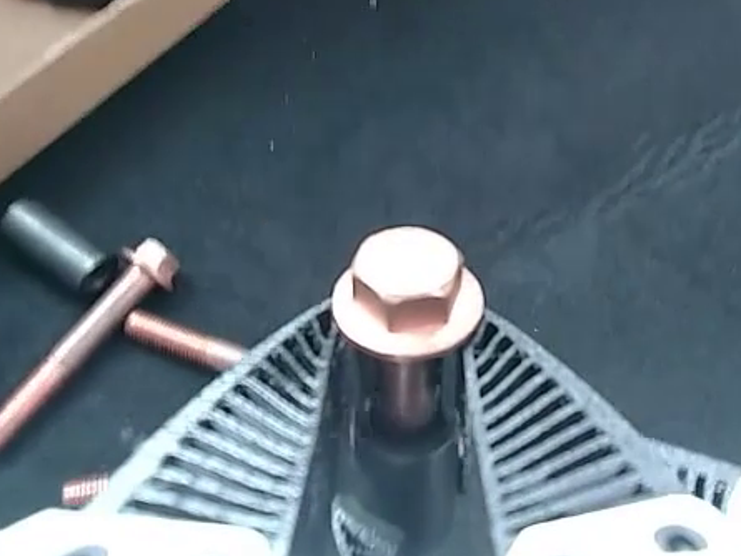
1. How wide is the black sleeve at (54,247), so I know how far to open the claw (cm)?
It's about 1.4cm across.
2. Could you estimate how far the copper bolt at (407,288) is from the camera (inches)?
The camera is 4.3in from the copper bolt at (407,288).
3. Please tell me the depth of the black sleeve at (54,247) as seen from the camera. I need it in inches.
Roughly 9.2in.
